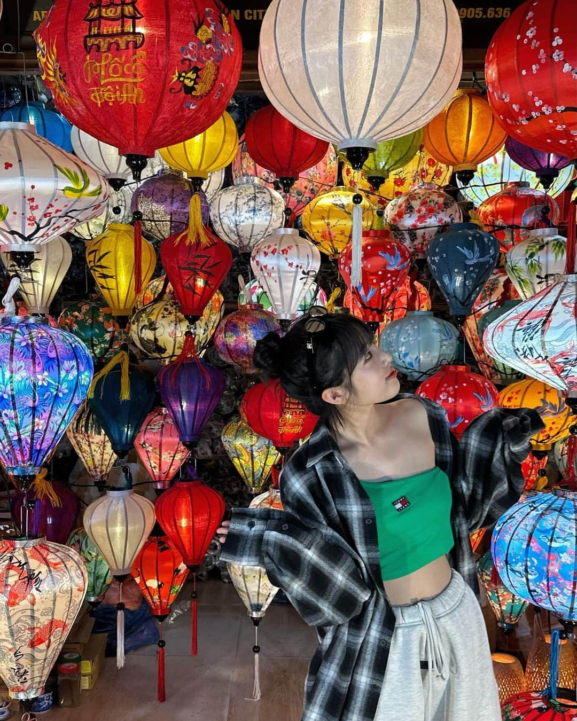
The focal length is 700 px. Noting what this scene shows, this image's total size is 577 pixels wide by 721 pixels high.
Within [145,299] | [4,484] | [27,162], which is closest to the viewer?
[27,162]

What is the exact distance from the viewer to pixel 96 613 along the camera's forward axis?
12.7 ft

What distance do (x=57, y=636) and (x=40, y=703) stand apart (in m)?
1.54

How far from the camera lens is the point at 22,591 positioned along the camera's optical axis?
1.84 meters

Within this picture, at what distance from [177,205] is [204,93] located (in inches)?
46.9

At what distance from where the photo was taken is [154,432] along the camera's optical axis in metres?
2.58

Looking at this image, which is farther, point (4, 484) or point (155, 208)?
point (4, 484)

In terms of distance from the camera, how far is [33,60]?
2004 mm

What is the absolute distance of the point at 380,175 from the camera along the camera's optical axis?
220cm

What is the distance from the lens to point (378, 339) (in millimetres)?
2479

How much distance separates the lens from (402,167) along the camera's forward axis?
95.3 inches

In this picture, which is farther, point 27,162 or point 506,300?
point 506,300

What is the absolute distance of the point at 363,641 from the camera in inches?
49.8

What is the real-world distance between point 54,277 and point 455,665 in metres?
1.80

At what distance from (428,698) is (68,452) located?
2957mm

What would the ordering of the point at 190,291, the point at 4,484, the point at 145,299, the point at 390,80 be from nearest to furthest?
the point at 390,80, the point at 190,291, the point at 145,299, the point at 4,484

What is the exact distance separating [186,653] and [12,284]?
2561mm

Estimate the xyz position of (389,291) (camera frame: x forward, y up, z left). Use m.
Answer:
(2.12, 0.21, -0.31)

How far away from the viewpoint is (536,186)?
2564mm

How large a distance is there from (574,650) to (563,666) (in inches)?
6.0

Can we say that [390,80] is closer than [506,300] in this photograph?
Yes

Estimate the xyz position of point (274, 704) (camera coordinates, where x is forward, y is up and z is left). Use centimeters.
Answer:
(327, -160, 7)

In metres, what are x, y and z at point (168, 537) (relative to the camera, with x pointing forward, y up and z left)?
(2.48, -0.62, 0.42)
